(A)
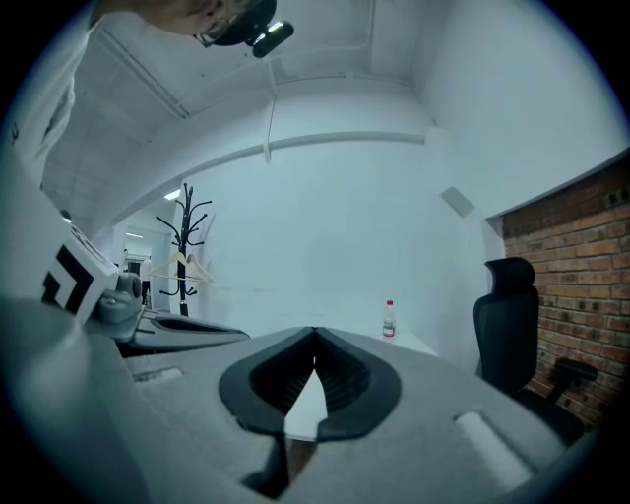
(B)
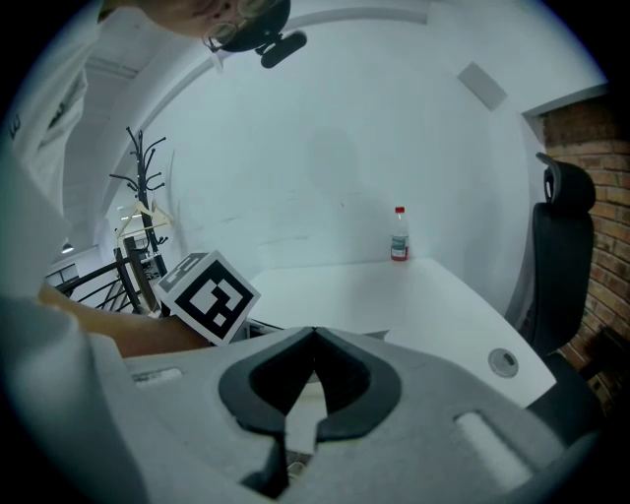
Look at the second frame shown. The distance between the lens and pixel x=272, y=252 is 71 cm.
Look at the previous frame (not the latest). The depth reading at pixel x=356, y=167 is 96 cm.
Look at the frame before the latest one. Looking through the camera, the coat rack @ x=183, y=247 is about 78 cm away.
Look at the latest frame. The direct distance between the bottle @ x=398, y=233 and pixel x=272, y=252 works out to 56 cm.
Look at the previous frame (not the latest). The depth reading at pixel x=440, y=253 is 81 cm.
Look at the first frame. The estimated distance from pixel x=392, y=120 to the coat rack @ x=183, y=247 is 184 cm.
